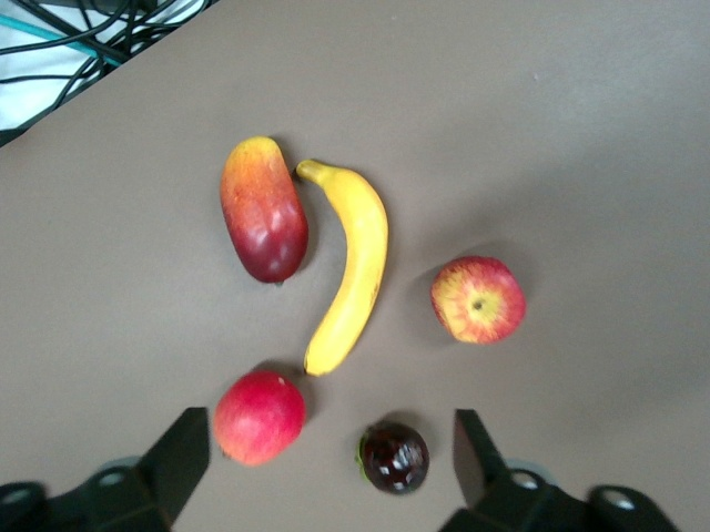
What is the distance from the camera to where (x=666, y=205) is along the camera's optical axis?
1.182 feet

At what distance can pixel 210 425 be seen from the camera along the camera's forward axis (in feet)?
1.395

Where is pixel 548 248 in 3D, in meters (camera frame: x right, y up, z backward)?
(0.166, 0.019, -0.374)

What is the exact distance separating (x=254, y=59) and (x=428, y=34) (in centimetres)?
15.1

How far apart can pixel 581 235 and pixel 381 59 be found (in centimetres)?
22.9

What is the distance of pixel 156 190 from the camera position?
15.58 inches

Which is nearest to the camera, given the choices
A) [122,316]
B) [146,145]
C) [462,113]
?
[462,113]

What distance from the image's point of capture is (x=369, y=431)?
39.1 centimetres

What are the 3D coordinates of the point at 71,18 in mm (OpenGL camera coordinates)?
(-262, 231, -390)

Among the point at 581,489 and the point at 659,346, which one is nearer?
the point at 659,346

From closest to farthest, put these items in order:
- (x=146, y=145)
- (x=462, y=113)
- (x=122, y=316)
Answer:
1. (x=462, y=113)
2. (x=146, y=145)
3. (x=122, y=316)

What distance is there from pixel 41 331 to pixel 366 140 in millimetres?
371

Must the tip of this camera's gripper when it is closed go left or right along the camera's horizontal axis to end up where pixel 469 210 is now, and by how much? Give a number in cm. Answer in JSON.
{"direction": "right", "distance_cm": 10.7}

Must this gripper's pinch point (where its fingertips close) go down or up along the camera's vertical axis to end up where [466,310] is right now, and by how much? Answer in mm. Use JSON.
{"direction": "up", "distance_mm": 32}

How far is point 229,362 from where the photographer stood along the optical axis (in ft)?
1.362

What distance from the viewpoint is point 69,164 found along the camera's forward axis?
15.72 inches

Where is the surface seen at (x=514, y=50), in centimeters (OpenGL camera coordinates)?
(12.9, 18.3, -35.3)

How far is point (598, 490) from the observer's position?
0.102m

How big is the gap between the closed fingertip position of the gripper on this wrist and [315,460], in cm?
29.0

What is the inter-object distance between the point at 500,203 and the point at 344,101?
16.2 centimetres

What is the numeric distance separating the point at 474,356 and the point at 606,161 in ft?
0.664

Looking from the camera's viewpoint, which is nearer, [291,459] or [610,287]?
[610,287]

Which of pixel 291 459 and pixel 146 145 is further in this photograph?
pixel 291 459

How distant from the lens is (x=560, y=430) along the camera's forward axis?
1.301 feet

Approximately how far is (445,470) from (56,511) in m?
0.375

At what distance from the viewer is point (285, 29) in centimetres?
36.7

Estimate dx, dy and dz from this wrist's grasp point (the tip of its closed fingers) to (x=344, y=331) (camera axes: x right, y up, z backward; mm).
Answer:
(-2, 11, -200)
